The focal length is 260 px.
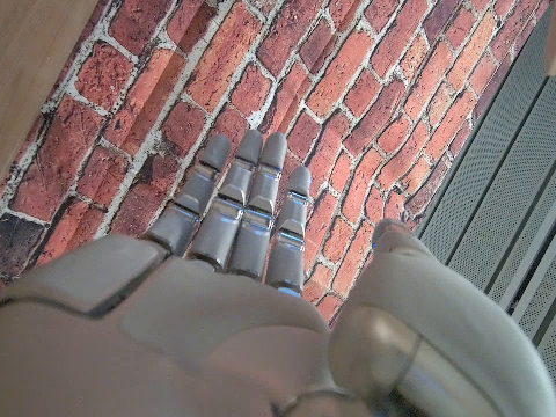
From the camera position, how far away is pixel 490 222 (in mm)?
1278

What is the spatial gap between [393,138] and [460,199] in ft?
3.31

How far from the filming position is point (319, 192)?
1.908 feet

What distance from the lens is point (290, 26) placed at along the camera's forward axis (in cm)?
49.0

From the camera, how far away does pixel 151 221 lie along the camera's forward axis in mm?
468

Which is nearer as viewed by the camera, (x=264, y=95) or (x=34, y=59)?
(x=34, y=59)

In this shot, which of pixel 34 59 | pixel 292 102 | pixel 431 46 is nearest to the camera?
pixel 34 59

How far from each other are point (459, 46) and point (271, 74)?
1.596 feet

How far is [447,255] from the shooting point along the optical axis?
135.4 cm

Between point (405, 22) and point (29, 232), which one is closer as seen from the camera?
point (29, 232)

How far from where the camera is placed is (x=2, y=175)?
346 millimetres

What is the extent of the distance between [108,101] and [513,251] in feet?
5.12

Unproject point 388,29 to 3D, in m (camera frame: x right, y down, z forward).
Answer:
(0.231, -0.347, 0.569)

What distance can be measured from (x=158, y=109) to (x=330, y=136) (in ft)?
1.16

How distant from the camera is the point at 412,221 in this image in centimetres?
74.9

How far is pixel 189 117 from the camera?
1.470 ft

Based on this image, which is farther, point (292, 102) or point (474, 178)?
point (474, 178)

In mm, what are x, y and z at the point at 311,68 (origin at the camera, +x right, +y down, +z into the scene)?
(65, -258, 530)

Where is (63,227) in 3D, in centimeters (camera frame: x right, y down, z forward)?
(-35.7, 3.0, 40.6)

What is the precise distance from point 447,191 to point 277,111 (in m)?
1.30

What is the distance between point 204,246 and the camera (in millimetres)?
102

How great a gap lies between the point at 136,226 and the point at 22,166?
0.18 meters

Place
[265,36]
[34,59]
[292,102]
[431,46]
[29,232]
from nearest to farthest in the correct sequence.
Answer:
[34,59] → [29,232] → [265,36] → [292,102] → [431,46]
